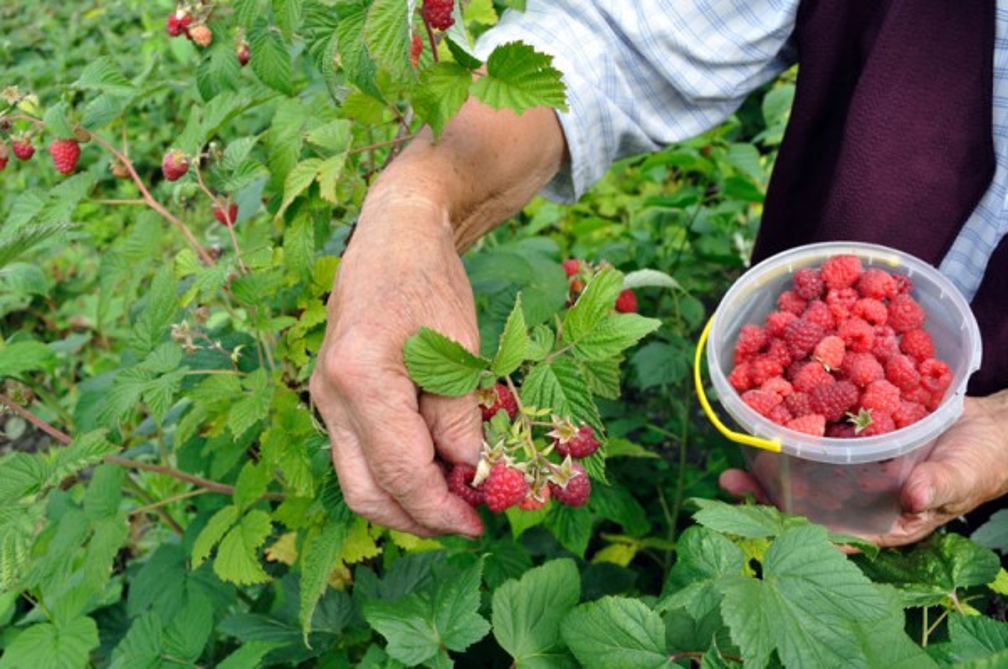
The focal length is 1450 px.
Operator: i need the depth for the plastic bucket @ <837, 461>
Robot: about 0.675 meters
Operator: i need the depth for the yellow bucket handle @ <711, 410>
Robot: about 0.692 meters
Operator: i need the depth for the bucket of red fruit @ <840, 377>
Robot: about 0.693 meters
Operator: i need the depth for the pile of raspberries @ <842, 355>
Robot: about 0.685 meters
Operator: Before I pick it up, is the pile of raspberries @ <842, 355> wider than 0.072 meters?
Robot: yes
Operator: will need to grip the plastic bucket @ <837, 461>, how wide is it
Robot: about 0.135 meters
